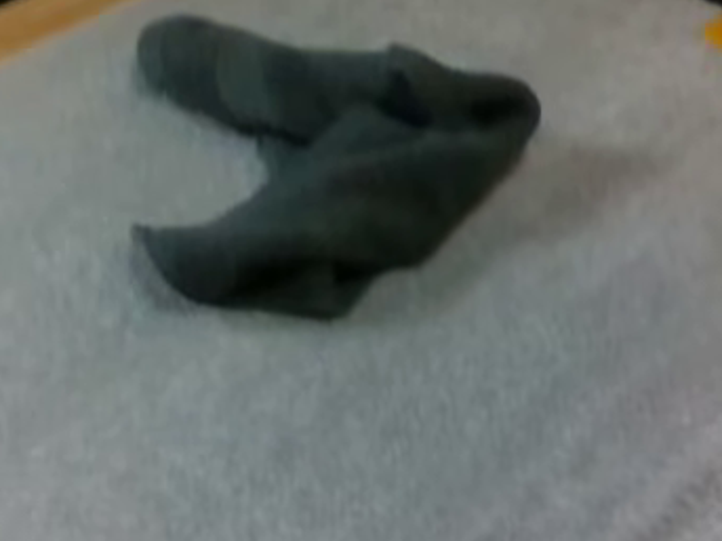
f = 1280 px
Of point (712, 497) and point (708, 171), the more distant from the viewpoint is point (708, 171).
In this image, the depth of point (110, 127) is roughly 0.648 meters.
Going straight from point (278, 529) to point (430, 521) covers 0.057 meters.
The camera is separated from point (565, 87) by 0.667 meters.
The depth of point (127, 285) is 0.567 meters.
Measured point to point, point (565, 87) and point (712, 497) are 0.256 meters apart.
A string stretched from point (127, 285) to point (708, 171) would measure 0.280 meters.
